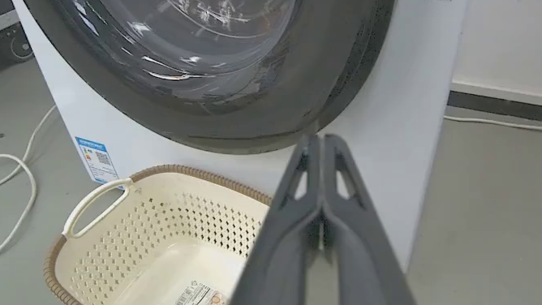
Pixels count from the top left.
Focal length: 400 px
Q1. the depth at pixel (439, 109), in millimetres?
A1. 399 millimetres

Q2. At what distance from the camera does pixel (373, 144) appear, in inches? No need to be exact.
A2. 18 inches

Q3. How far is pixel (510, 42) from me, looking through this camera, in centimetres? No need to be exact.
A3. 81 centimetres

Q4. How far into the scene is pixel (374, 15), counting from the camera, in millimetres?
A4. 322 millimetres

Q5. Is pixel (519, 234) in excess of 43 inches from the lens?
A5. no

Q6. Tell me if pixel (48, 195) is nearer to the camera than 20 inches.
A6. no

